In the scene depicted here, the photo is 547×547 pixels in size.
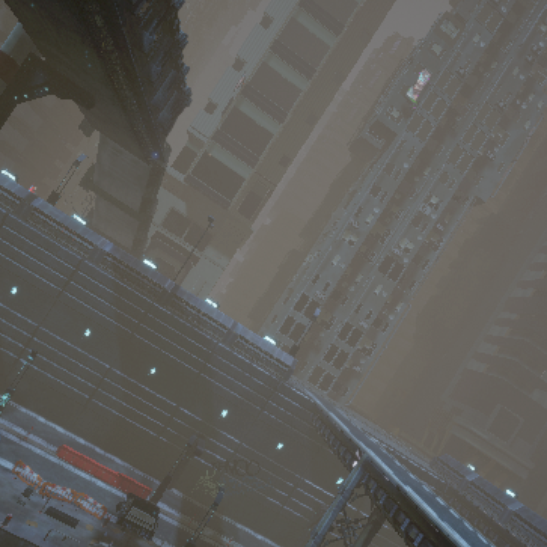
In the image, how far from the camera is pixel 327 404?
42.7 m

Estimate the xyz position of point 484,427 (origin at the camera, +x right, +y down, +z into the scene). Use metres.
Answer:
(26.27, 19.24, 57.00)

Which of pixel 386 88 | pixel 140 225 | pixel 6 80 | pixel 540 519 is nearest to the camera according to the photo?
pixel 6 80

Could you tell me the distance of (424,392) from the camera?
217 feet

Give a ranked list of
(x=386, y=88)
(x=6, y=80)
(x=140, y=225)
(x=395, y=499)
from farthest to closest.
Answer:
(x=386, y=88) → (x=140, y=225) → (x=6, y=80) → (x=395, y=499)

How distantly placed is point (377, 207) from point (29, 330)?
37343 millimetres

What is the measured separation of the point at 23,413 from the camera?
35.3m

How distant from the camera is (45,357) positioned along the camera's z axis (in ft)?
121

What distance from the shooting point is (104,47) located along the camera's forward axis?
19.7 metres

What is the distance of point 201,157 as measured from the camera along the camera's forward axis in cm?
5602

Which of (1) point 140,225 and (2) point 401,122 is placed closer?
(1) point 140,225

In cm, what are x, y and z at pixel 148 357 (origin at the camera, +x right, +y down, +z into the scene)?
(-981, 685, 3786)

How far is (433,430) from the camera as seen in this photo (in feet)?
204

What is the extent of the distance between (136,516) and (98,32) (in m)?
24.4

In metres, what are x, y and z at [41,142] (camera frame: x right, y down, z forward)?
(-30.68, -16.84, 68.04)

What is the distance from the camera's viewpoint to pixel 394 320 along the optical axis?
56689 mm

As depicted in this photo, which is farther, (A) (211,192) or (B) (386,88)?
(B) (386,88)

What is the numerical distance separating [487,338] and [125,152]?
175 ft

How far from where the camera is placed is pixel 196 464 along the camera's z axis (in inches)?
1484

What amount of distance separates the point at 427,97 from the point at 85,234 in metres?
40.2

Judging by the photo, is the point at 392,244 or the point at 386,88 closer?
the point at 392,244

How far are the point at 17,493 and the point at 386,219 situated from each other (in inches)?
1789

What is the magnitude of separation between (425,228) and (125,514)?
4421cm
